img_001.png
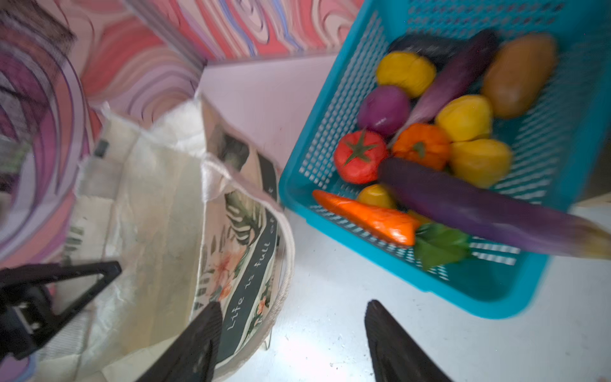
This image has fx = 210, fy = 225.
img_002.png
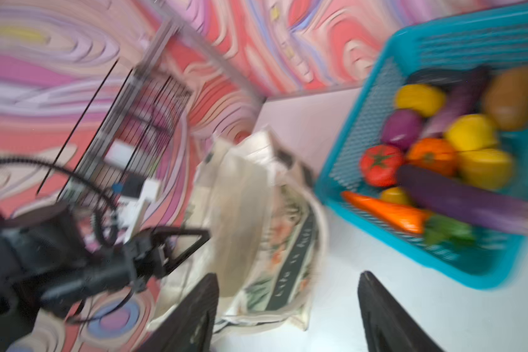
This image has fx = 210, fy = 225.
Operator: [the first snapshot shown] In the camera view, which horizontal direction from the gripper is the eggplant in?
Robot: Right.
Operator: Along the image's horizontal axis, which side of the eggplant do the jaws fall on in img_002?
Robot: Left.
